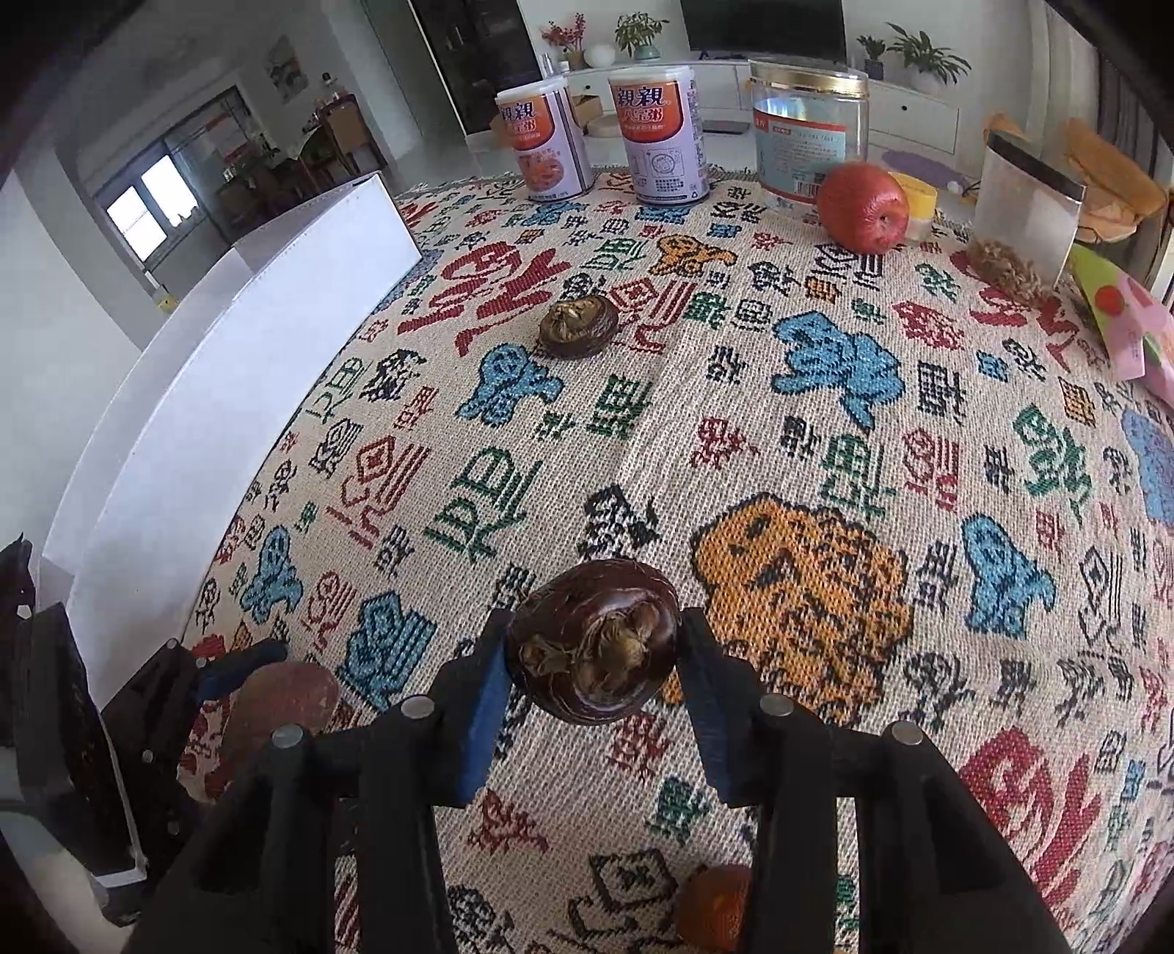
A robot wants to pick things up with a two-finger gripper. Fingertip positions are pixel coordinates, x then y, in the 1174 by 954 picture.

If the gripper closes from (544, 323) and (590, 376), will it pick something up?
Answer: Yes

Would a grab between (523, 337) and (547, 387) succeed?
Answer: No

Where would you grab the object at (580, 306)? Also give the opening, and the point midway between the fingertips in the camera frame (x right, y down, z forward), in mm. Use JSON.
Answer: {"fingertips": [[521, 362], [646, 313]], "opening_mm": 72, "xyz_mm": [-5, -89, 227]}

